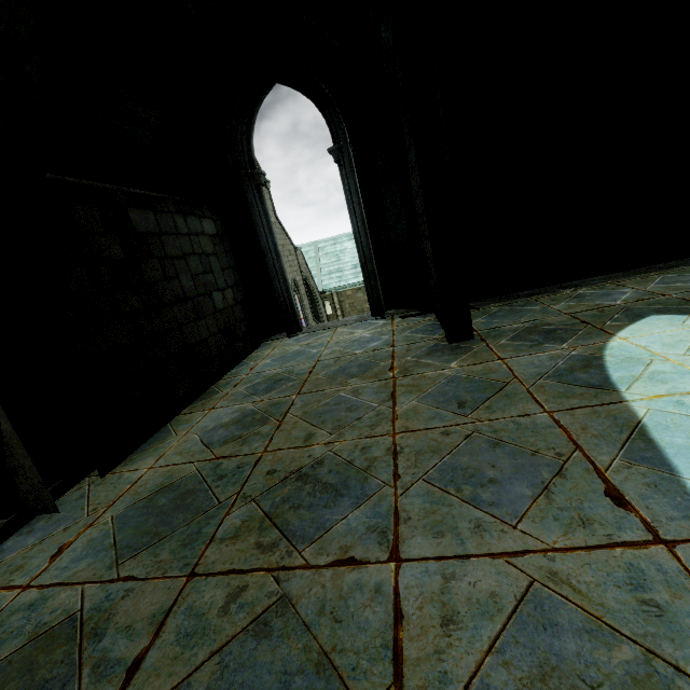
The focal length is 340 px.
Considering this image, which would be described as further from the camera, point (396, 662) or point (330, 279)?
point (330, 279)

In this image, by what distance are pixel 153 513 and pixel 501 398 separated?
9.83 ft

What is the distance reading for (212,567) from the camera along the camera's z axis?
2.01 metres

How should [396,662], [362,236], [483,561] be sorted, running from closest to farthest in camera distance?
[396,662] → [483,561] → [362,236]

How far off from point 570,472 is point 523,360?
71.2 inches

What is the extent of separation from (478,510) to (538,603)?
21.3 inches

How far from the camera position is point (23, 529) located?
2.86 metres

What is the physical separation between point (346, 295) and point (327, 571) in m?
40.8

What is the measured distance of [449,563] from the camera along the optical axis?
1691 millimetres

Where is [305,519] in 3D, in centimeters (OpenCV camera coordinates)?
(-25, 111, 221)

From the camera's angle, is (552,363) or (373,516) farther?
(552,363)

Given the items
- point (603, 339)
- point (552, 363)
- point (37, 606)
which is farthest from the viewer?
point (603, 339)

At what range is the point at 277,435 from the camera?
3.39 meters

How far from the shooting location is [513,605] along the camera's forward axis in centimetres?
145

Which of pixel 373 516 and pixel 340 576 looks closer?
pixel 340 576

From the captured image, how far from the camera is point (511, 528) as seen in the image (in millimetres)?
1791

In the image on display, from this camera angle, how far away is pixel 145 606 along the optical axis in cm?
187

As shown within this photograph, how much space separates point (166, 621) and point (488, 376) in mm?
3136

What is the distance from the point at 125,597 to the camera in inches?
77.0

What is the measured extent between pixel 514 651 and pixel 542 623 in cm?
16

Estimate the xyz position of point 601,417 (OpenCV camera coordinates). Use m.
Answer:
(1.83, 0.52, 2.47)

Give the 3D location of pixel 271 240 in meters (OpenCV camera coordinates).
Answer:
(-1.52, -2.15, 7.11)

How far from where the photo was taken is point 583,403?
2680 mm
